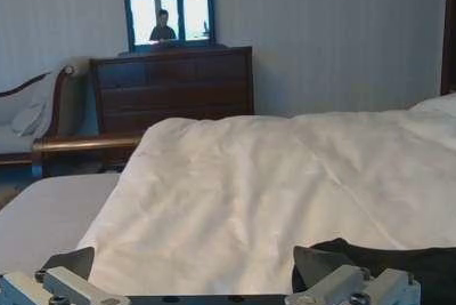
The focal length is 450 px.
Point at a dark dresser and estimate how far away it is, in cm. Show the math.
Pixel: (193, 83)
Edge pixels: (96, 98), (252, 79)
Size in the image = √((252 − 96)² + (98 − 79)²) = 157 px
Actual size ≈ 113.3 cm
Distance from the camera = focal length × actual size / size in the image = 450 × 113.3 / 157 = 324.7 cm
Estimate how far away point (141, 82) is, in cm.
324.1
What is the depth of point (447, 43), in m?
3.405
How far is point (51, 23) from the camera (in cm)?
364.5
